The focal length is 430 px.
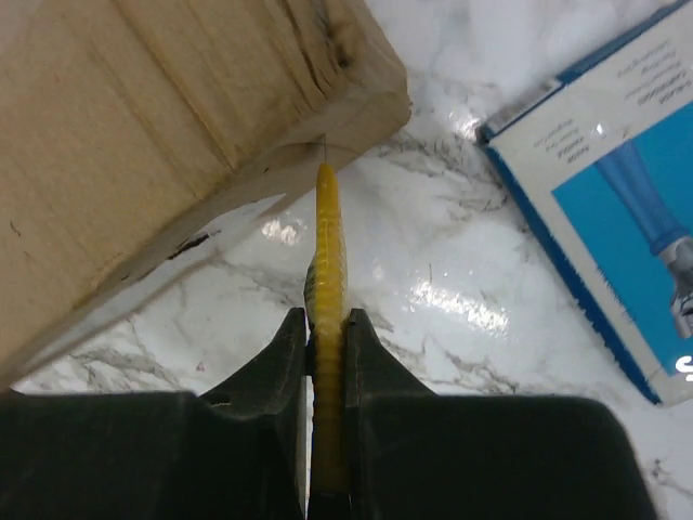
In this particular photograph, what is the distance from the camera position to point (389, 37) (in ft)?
0.791

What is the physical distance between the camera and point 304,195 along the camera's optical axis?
27.6 centimetres

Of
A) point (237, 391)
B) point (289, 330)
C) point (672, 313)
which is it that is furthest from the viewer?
point (672, 313)

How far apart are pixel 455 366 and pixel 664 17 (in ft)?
0.729

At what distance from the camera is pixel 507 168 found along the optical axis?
8.77 inches

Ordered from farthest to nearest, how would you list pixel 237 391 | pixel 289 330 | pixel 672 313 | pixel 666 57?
pixel 672 313 > pixel 666 57 > pixel 289 330 > pixel 237 391

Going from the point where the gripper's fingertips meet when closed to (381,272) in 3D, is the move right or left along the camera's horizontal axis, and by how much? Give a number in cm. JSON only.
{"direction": "right", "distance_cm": 2.7}

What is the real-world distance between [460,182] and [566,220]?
2.51 inches

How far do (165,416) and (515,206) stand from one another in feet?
0.835

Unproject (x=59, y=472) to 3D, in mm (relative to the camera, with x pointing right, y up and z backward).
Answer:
(-22, -16, -31)

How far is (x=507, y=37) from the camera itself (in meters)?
0.232

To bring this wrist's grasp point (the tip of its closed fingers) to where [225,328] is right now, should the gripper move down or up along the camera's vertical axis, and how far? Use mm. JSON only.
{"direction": "down", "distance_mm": 30}

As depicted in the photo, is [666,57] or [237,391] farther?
[666,57]

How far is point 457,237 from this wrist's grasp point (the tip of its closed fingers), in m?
0.145

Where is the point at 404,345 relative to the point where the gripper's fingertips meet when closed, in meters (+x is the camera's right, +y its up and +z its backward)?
(0.044, -0.038, -0.147)

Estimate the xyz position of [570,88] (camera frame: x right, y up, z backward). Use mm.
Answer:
(109, 86, -208)

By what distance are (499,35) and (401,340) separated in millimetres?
196

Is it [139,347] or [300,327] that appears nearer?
[300,327]

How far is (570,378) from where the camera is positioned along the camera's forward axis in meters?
0.284

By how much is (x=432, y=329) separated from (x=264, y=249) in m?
0.127

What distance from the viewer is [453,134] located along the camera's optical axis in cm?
25.1

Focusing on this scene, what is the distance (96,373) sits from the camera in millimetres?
348

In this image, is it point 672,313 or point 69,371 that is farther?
point 69,371

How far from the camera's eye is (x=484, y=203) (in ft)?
0.852

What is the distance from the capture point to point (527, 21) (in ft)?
0.748

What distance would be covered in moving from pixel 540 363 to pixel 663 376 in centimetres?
6.7

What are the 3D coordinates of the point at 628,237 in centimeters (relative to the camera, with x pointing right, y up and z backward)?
(15.0, 1.3, -22.7)
